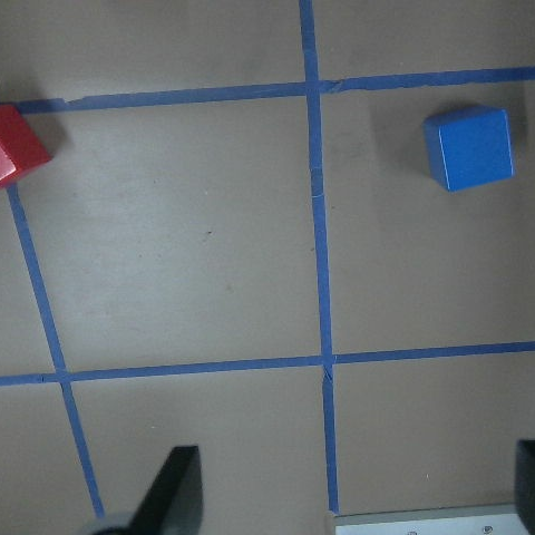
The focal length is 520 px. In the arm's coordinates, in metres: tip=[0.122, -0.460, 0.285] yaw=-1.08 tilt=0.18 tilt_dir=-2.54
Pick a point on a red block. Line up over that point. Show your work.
Red block: at (0, 149)
Where the gripper would land: (323, 237)
Gap right in the image ≈ -0.226 m
Gap up in the image ≈ 0.082 m
Image right, in the arm's axes = (cos(yaw), sin(yaw)) = (cos(-1.08), sin(-1.08)) = (0.471, -0.882)
Image up, in the arm's axes = (-sin(yaw), cos(yaw)) = (0.882, 0.471)
Move = gap right · image right + gap up · image up = -0.226 · (0.471, -0.882) + 0.082 · (0.882, 0.471) = (-0.034, 0.238) m
New position = tip + move = (0.122, -0.460) + (-0.034, 0.238) = (0.088, -0.222) m
Length of the move = √((-0.034)² + 0.238²) = 0.240 m
Lined up before moving (within 0.02 m)? 0.240 ≥ 0.02, so no
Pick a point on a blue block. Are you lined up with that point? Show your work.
Blue block: at (466, 139)
Where the gripper would land: (323, 237)
Gap right in the image ≈ 0.100 m
Gap up in the image ≈ 0.081 m
Image right, in the arm's axes = (cos(yaw), sin(yaw)) = (cos(-1.08), sin(-1.08)) = (0.471, -0.882)
Image up, in the arm's axes = (-sin(yaw), cos(yaw)) = (0.882, 0.471)
Move = gap right · image right + gap up · image up = 0.100 · (0.471, -0.882) + 0.081 · (0.882, 0.471) = (0.119, -0.050) m
New position = tip + move = (0.122, -0.460) + (0.119, -0.050) = (0.241, -0.510) m
Length of the move = √(0.119² + (-0.050)²) = 0.129 m
Lined up (within 0.02 m)? 0.129 ≥ 0.02, so no
